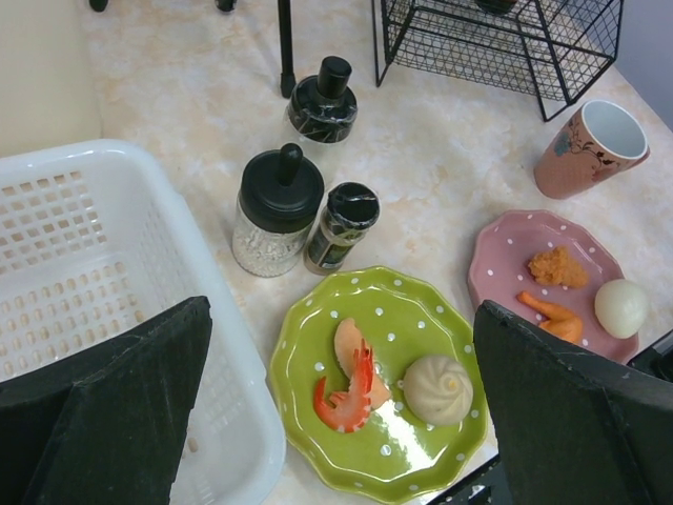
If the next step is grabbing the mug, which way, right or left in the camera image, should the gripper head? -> Right.
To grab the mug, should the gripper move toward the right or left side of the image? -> Right.
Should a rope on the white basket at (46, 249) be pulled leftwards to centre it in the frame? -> No.
